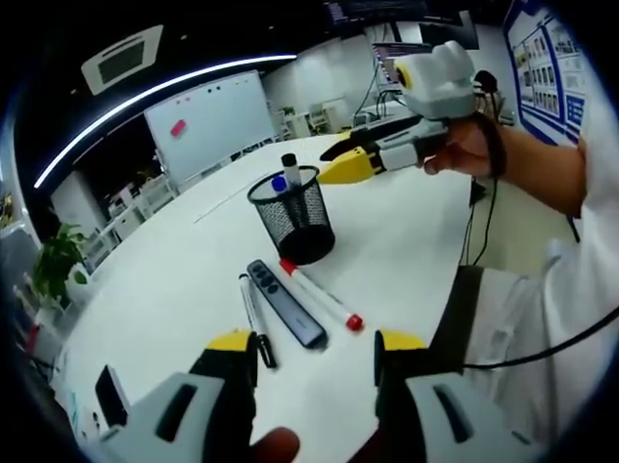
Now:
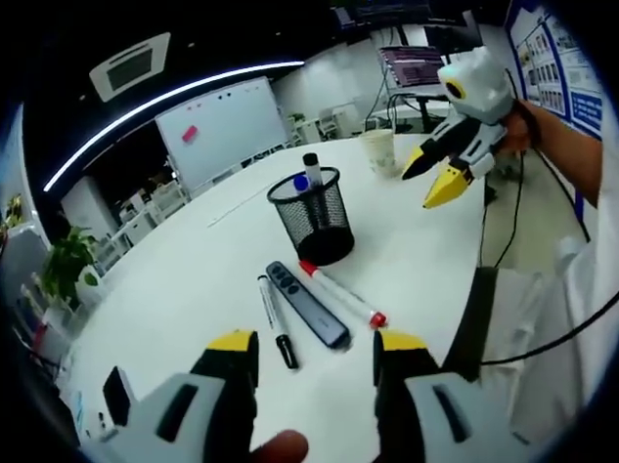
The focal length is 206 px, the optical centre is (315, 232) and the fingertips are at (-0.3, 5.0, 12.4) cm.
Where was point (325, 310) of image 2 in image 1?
[302, 310]
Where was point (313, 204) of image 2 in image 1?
[292, 204]
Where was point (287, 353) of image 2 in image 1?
[266, 352]
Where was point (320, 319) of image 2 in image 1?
[297, 320]
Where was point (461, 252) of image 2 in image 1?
[442, 251]
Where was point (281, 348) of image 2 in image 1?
[260, 347]
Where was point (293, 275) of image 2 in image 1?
[274, 274]
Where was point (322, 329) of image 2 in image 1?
[299, 330]
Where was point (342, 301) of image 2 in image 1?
[320, 301]
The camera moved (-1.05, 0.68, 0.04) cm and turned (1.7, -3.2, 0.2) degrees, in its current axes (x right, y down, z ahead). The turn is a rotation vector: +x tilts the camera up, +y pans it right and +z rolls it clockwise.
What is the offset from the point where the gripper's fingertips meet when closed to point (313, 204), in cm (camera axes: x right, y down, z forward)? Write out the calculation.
In image 1: (292, 204)
Lens distortion: small
Corrected for the turn = (292, 204) rotated by (-1.7, 3.2, -0.2) degrees = (304, 210)
Disparity in x = 304 − 313 = -9 px, too small to triangulate
Estimated depth ≈ 20.8 cm
Right of the camera = (x − centre x) × depth ÷ focal length = (313 − 315) × 20.8 ÷ 206 = -0.2 cm
Down from the camera = (y − centre y) × depth ÷ focal length = (204 − 232) × 20.8 ÷ 206 = -2.8 cm
From the fingertips = (right, down, depth) − fingertips = (-0.2, -2.8, 20.8) − (-0.3, 5.0, 12.4) = (0.1, -7.8, 8.4) cm
Between the fingers? no
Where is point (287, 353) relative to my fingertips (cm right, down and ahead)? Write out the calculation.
In image 1: (266, 352)
Lens distortion: too large to triangulate
Estimated depth ≈ 15.7 cm
Right of the camera ≈ -2.4 cm
Down from the camera ≈ 10.5 cm
From the fingertips = (right, down, depth) − fingertips = (-2.4, 10.5, 15.7) − (-0.3, 5.0, 12.4) = (-2.1, 5.5, 3.3) cm
Between the fingers? no
